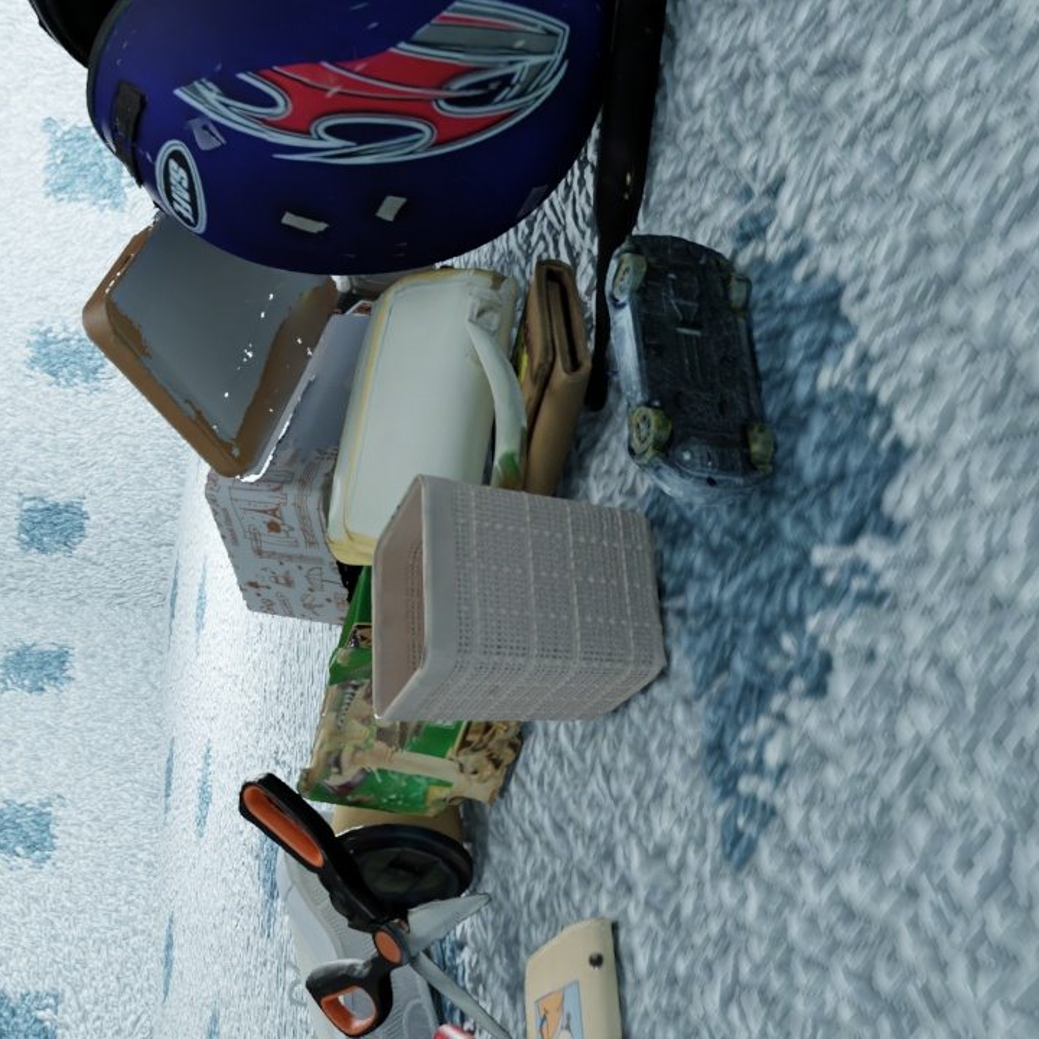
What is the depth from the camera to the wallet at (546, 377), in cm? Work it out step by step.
Opposite edges: (553, 259), (550, 496)
True span across the view ≈ 12.3 cm
Span in the image = √((553 - 550)² + (496 - 259)²) = 237 px
Focal length ≈ 1320 px
Depth = focal length × true span / span in the image = 1320 × 12.3 / 237 = 68.5 cm
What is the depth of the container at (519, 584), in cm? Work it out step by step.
Opposite edges: (372, 599), (658, 599)
True span across the view ≈ 12.8 cm
Span in the image = 658 - 372 = 286 px
Depth = focal length × true span / span in the image = 1320 × 12.8 / 286 = 59.1 cm
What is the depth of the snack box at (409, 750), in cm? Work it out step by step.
Opposite edges: (369, 570), (308, 799)
True span across the view ≈ 13.5 cm
Span in the image = √((369 - 308)² + (799 - 570)²) = 237 px
Depth = focal length × true span / span in the image = 1320 × 13.5 / 237 = 75.2 cm
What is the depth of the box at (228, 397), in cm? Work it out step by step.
Opposite edges: (125, 246), (344, 616)
True span across the view ≈ 26.2 cm
Span in the image = √((344 - 125)² + (616 - 246)²) = 430 px
Depth = focal length × true span / span in the image = 1320 × 26.2 / 430 = 80.4 cm
